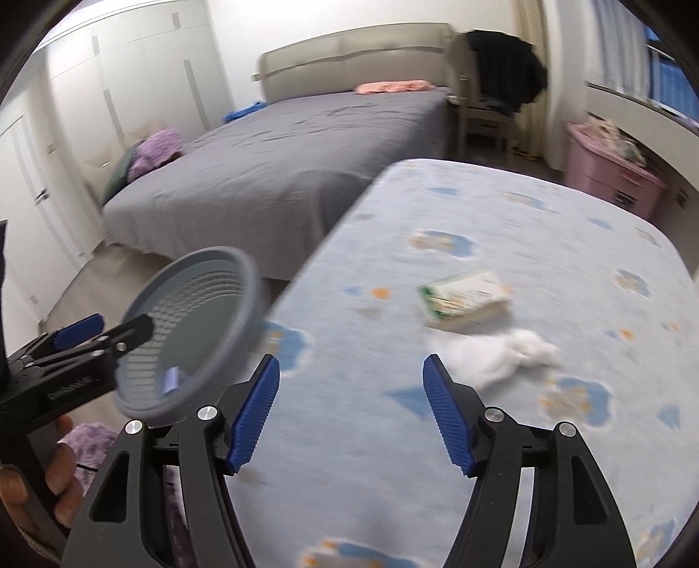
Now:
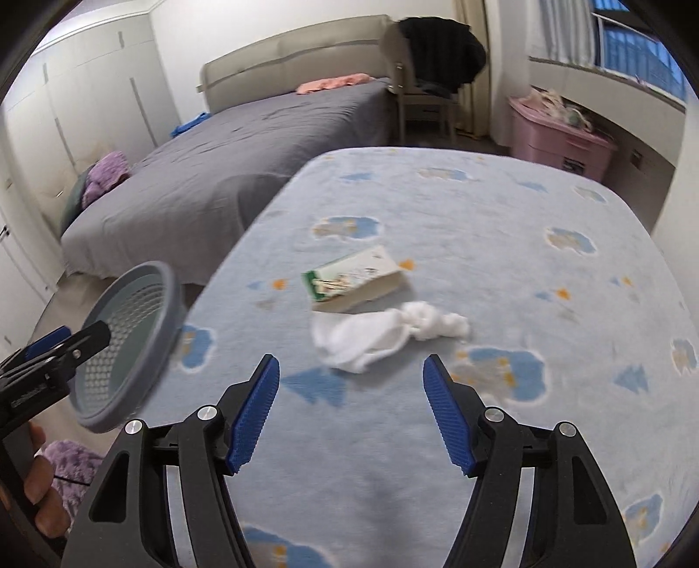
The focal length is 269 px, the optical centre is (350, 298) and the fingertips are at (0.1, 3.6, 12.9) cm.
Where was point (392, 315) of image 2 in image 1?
[503, 340]
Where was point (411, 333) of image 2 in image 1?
[520, 359]
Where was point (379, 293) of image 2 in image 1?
[486, 316]
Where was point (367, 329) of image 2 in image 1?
[483, 351]
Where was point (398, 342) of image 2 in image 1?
[504, 366]
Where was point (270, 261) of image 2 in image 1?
[367, 267]
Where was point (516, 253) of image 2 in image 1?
[591, 291]
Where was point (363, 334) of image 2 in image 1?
[479, 356]
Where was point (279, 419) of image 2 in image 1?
[387, 433]
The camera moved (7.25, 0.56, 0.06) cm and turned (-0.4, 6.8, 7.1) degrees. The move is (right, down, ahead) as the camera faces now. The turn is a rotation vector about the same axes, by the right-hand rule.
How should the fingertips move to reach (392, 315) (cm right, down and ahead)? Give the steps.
In image 1: (503, 340)
Lens distortion: too large to triangulate
Estimated depth ≈ 20.0 cm
Right of the camera = (x − centre x) × depth / focal length = (392 − 350) × 20.0 / 269 = 3.1 cm
Down from the camera = (y − centre y) × depth / focal length = (315 − 298) × 20.0 / 269 = 1.3 cm
From the fingertips = (right, down, depth) − fingertips = (3.1, 1.3, 20.0) − (0.1, 3.6, 12.9) = (3.0, -2.3, 7.1) cm
Between the fingers? no
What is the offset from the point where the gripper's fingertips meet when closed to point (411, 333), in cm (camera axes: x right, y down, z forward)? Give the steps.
In image 1: (520, 359)
Lens distortion: too large to triangulate
Estimated depth ≈ 19.8 cm
Right of the camera = (x − centre x) × depth / focal length = (411 − 350) × 19.8 / 269 = 4.5 cm
Down from the camera = (y − centre y) × depth / focal length = (333 − 298) × 19.8 / 269 = 2.6 cm
From the fingertips = (right, down, depth) − fingertips = (4.5, 2.6, 19.8) − (0.1, 3.6, 12.9) = (4.4, -1.0, 6.9) cm
Between the fingers? no
